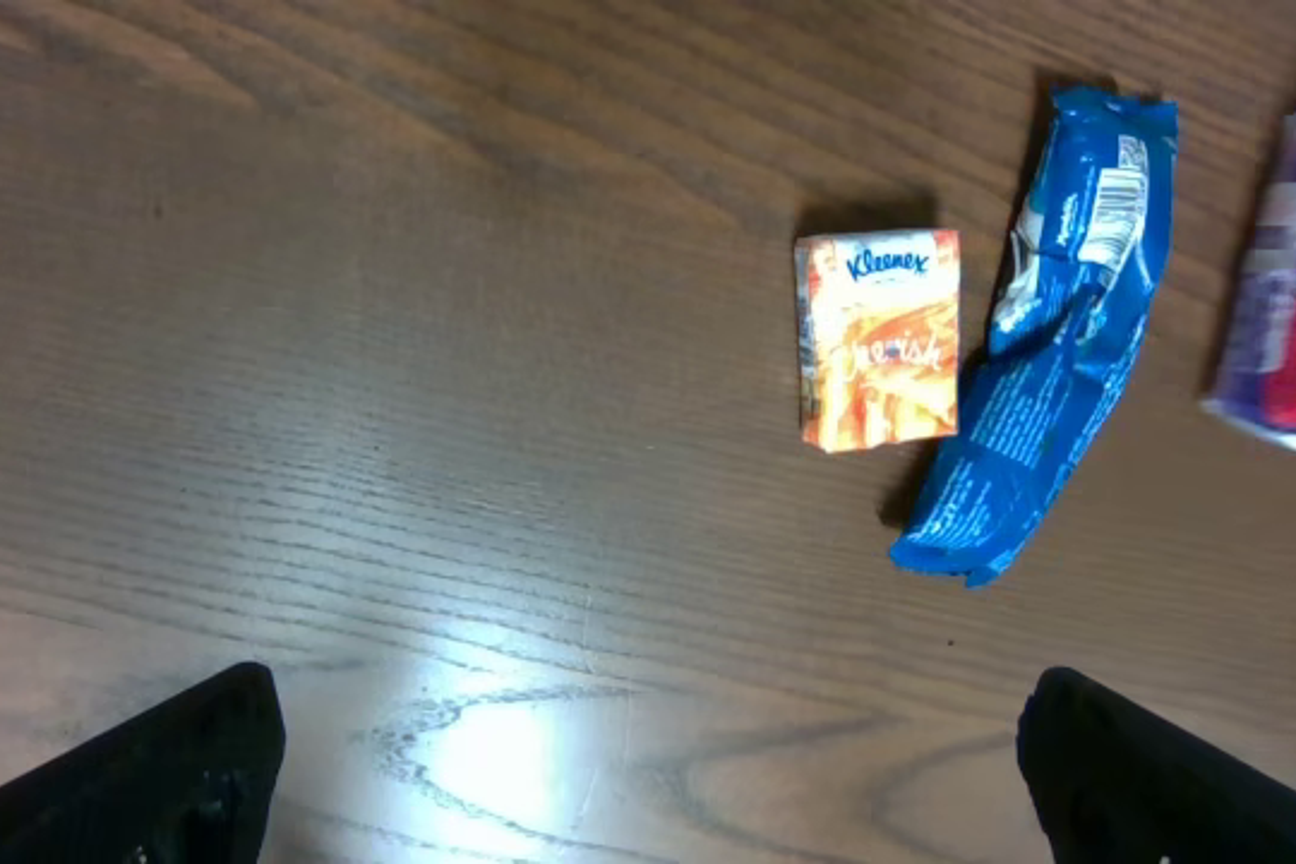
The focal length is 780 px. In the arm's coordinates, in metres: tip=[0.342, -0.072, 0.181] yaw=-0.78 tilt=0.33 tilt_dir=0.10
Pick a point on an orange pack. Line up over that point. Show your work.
Orange pack: pixel (877, 279)
Spot straight below the gripper: (528, 422)
Error right in the picture ≈ 0.113 m
Error up in the picture ≈ 0.050 m
Picture right, in the arm's axes = (cos(yaw), sin(yaw)) = (cos(-0.78), sin(-0.78)) = (0.711, -0.703)
Picture up, in the arm's axes = (-sin(yaw), cos(yaw)) = (0.703, 0.711)
Move = error right × picture right + error up × picture up = 0.113 × (0.711, -0.703) + 0.050 × (0.703, 0.711) = (0.115, -0.044) m
New position = tip + move = (0.342, -0.072) + (0.115, -0.044) = (0.457, -0.116) m
Length of the move = √(0.115² + (-0.044)²) = 0.123 m
Lined up before the move (within 0.02 m)? 0.123 ≥ 0.02, so no
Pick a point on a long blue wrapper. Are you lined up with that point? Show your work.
Long blue wrapper: pixel (1090, 229)
Spot straight below the gripper: (528, 422)
Error right in the picture ≈ 0.193 m
Error up in the picture ≈ 0.068 m
Picture right, in the arm's axes = (cos(yaw), sin(yaw)) = (cos(-0.78), sin(-0.78)) = (0.711, -0.703)
Picture up, in the arm's axes = (-sin(yaw), cos(yaw)) = (0.703, 0.711)
Move = error right × picture right + error up × picture up = 0.193 × (0.711, -0.703) + 0.068 × (0.703, 0.711) = (0.185, -0.087) m
New position = tip + move = (0.342, -0.072) + (0.185, -0.087) = (0.527, -0.159) m
Length of the move = √(0.185² + (-0.087)²) = 0.204 m
Lined up (within 0.02 m)? 0.204 ≥ 0.02, so no
